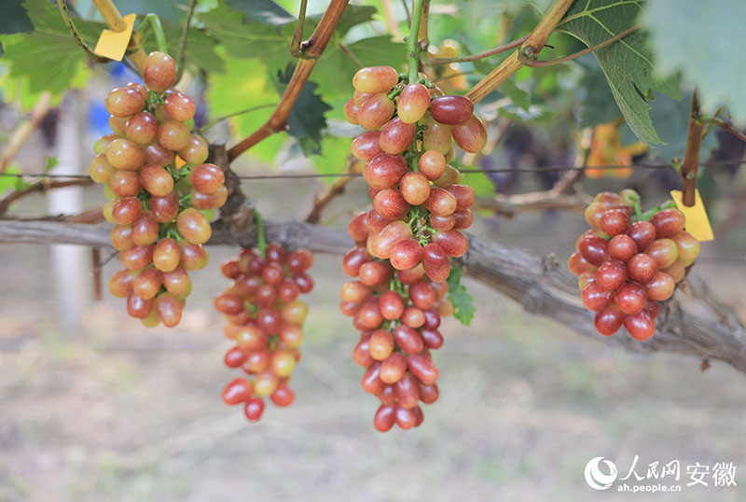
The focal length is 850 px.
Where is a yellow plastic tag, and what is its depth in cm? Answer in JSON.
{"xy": [695, 216], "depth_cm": 71.1}
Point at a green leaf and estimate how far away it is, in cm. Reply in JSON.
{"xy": [305, 114], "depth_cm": 79.3}
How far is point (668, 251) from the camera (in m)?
0.65
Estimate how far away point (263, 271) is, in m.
0.75
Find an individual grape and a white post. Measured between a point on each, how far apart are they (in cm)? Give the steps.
Individual grape: at (375, 79), depth ~ 54.7 cm
White post: at (69, 204), depth ~ 211.8 cm
Difference in the image plane ~ 75.9 cm
Depth difference = 211.8 - 54.7 = 157.1 cm
Total distance = sqrt(difference in the image plane**2 + depth difference**2) = sqrt(75.9**2 + 157.1**2) = 174.5 cm
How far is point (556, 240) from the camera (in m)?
2.61
